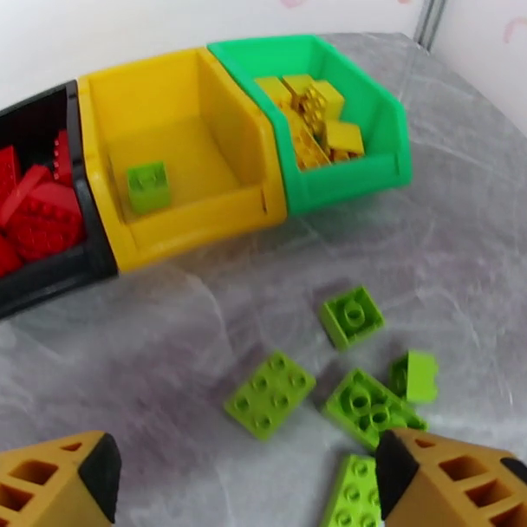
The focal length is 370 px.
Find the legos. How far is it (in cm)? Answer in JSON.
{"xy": [270, 393], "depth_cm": 20.1}
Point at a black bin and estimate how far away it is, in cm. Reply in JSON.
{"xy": [26, 290], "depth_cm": 20.6}
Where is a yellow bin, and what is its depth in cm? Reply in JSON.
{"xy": [191, 221], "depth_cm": 23.1}
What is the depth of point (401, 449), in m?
0.07
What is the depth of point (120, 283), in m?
0.25
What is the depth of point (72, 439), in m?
0.08
